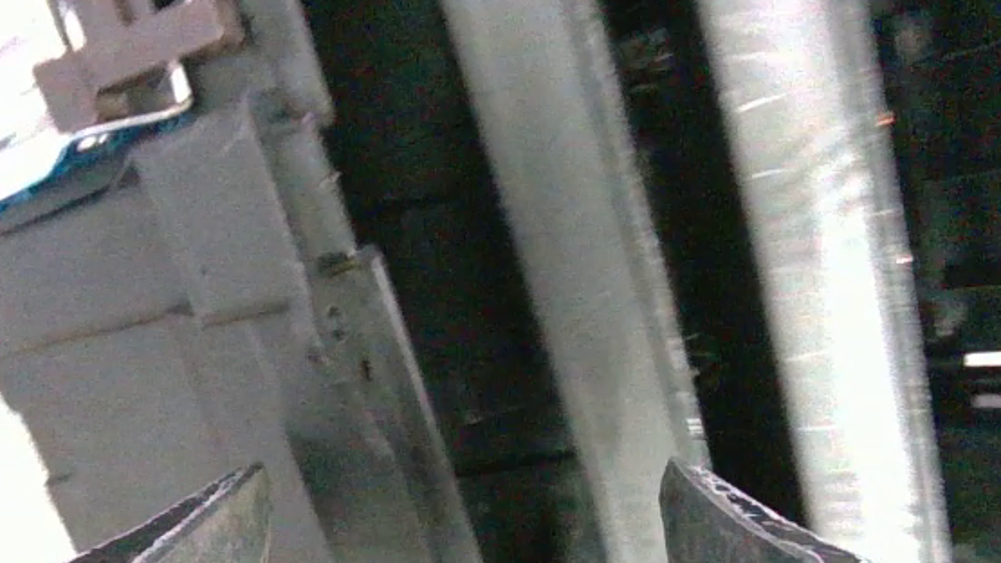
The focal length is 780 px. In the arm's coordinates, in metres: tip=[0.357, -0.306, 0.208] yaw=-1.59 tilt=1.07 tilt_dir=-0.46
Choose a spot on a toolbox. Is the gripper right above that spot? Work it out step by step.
Toolbox: pixel (419, 545)
Going straight down, the gripper lands at: (452, 482)
Error right in the picture ≈ -0.008 m
Error up in the picture ≈ -0.012 m
Picture right, in the arm's axes = (cos(yaw), sin(yaw)) = (cos(-1.59), sin(-1.59)) = (-0.019, -1.000)
Picture up, in the arm's axes = (-sin(yaw), cos(yaw)) = (1.000, -0.019)
Move = error right × picture right + error up × picture up = -0.008 × (-0.019, -1.000) + (-0.012) × (1.000, -0.019) = (-0.012, 0.008) m
Target = tip + move = (0.357, -0.306) + (-0.012, 0.008) = (0.345, -0.298) m
Length of the move = √((-0.012)² + 0.008²) = 0.014 m
Lined up (within 0.02 m)? 0.014 < 0.02, so yes
